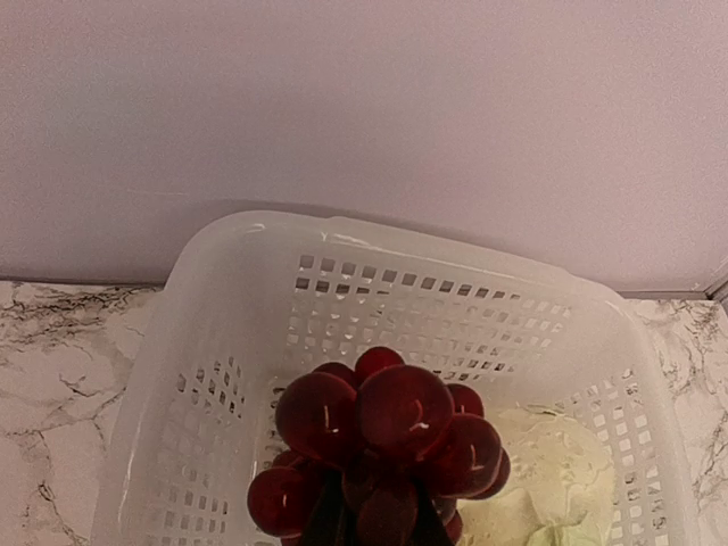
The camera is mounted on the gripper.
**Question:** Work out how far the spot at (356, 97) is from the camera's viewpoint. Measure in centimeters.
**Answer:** 18.7 cm

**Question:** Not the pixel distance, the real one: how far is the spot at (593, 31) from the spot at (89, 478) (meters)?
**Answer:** 0.389 m

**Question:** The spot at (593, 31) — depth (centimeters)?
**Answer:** 16.1 cm

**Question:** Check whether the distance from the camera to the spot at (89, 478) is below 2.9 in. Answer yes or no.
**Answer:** No

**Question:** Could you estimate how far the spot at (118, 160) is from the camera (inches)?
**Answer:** 7.3 in

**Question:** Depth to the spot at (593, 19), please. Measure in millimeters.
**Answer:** 155 mm

